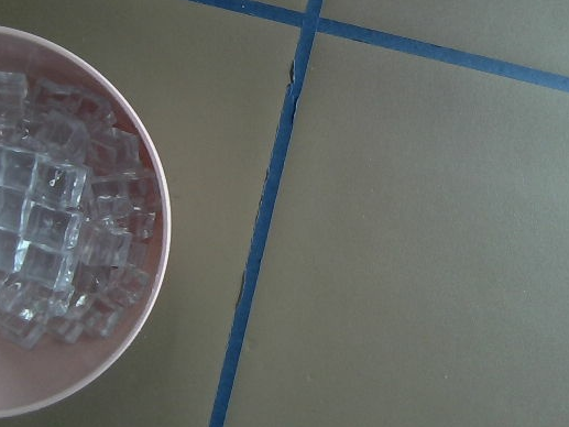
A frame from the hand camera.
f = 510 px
Q: 200 millimetres — is the bowl near (75, 385) closer than that to the camera?
1. No 2. Yes
A: 1
Q: I'd like the distance from the camera to the ice near (19, 228).
1. 302 millimetres 2. 136 millimetres 3. 203 millimetres 4. 450 millimetres
A: 1
Q: How far does pixel (148, 406) lie from the point of view of this shot?
1. 1736 millimetres 2. 801 millimetres 3. 171 millimetres 4. 370 millimetres
A: 4
